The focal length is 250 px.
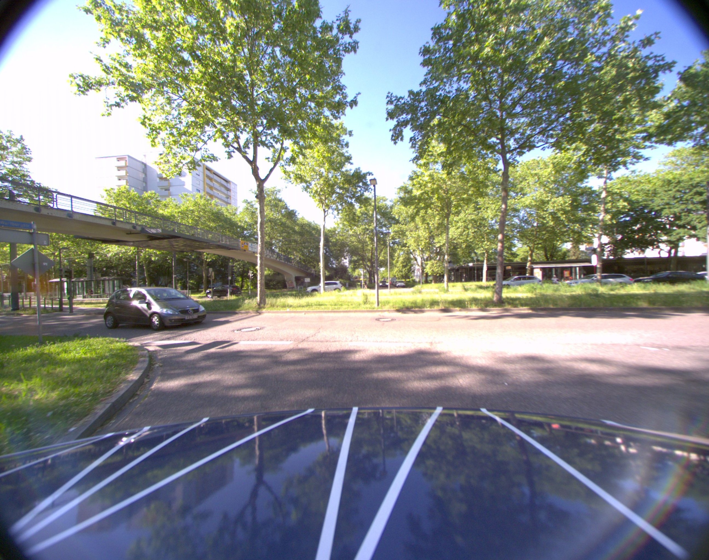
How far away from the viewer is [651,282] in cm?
1981

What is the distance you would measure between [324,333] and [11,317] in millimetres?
22332

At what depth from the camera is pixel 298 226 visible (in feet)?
180

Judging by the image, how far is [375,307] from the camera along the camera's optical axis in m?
12.7

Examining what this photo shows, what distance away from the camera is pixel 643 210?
1433 inches

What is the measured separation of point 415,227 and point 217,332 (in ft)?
147

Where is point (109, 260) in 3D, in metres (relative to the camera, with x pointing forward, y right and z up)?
(48.17, -47.60, 4.30)

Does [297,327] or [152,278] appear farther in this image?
[152,278]

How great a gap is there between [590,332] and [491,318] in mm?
3127

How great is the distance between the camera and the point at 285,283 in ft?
181

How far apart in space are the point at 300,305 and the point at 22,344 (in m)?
9.31

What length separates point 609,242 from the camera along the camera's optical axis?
126ft

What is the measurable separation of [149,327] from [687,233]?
5198cm

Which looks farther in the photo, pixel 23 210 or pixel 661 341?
pixel 23 210

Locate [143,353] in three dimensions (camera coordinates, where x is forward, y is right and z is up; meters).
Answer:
(6.38, -5.43, -1.80)

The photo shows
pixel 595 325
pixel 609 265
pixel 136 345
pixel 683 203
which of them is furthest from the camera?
pixel 609 265

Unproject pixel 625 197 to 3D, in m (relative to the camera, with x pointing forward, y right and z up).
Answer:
(37.83, 41.03, 12.89)

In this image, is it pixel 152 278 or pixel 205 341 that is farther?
pixel 152 278

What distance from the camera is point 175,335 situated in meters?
8.66

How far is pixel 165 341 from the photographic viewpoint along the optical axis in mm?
7811

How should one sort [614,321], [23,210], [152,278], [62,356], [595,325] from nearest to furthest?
[62,356] → [595,325] → [614,321] → [23,210] → [152,278]

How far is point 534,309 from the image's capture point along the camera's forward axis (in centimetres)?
1082

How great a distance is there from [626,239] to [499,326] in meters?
42.2
